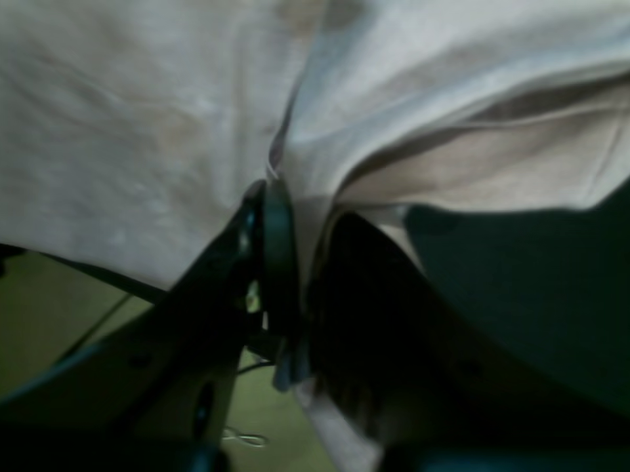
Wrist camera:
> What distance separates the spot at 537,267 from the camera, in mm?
195 mm
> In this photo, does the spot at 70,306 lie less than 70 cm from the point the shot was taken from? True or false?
false
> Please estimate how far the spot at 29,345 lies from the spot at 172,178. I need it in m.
1.336 m
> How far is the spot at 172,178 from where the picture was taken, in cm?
21.8 cm
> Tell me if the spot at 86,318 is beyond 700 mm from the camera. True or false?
true
